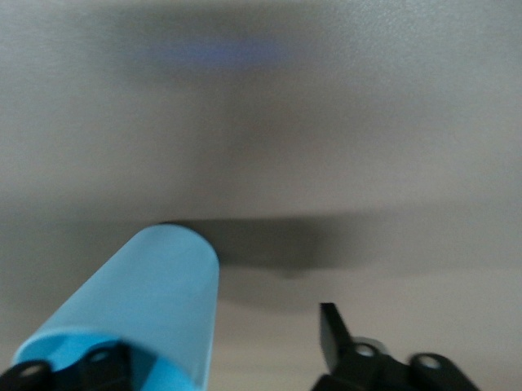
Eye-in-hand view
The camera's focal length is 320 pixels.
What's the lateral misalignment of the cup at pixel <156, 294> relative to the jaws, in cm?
Maybe 4 centimeters left.
